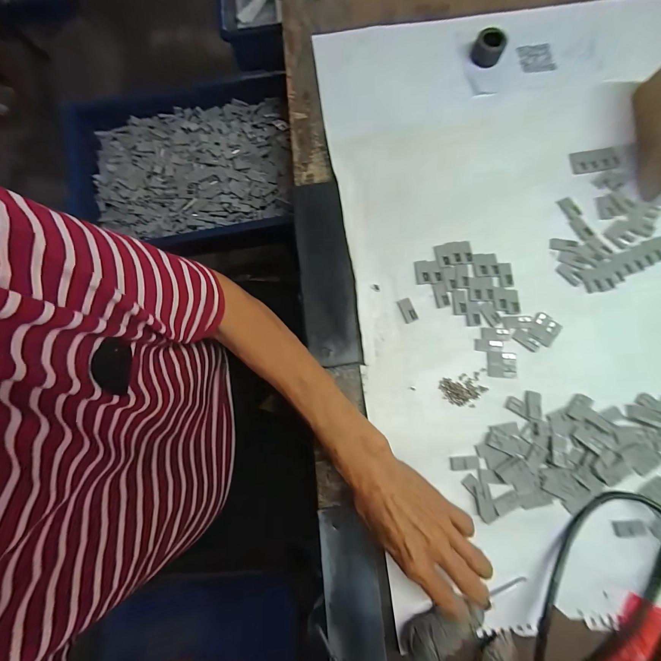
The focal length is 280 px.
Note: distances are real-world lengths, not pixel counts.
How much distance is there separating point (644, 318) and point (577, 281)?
0.081 metres

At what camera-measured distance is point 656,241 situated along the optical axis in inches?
13.05

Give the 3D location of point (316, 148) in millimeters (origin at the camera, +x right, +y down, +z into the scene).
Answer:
(-17, -230, 359)

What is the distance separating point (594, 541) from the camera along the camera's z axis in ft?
0.910

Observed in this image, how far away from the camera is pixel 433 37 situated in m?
0.395

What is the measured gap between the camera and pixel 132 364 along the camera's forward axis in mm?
206

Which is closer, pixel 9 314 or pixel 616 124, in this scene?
pixel 9 314

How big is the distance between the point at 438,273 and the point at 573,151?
24.4 cm

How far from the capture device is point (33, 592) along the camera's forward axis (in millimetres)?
154

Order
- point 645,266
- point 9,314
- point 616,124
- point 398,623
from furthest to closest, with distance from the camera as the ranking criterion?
point 616,124
point 645,266
point 398,623
point 9,314

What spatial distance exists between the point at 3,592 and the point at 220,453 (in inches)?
6.74

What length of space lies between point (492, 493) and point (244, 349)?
279 mm

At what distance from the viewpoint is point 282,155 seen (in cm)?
50.2

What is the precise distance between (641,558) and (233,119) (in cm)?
82.4

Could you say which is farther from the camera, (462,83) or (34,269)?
(462,83)

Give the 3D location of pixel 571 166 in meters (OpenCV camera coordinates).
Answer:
(0.299, -0.203, 0.352)

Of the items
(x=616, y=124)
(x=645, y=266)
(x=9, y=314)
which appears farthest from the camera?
(x=616, y=124)

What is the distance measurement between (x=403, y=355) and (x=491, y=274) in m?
0.138

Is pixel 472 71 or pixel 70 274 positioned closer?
pixel 70 274

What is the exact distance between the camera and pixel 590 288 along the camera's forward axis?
0.322 metres

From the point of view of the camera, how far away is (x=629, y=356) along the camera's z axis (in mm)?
311

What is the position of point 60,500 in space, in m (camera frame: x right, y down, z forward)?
(-0.157, 0.099, 0.165)

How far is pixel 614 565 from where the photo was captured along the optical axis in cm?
27.5
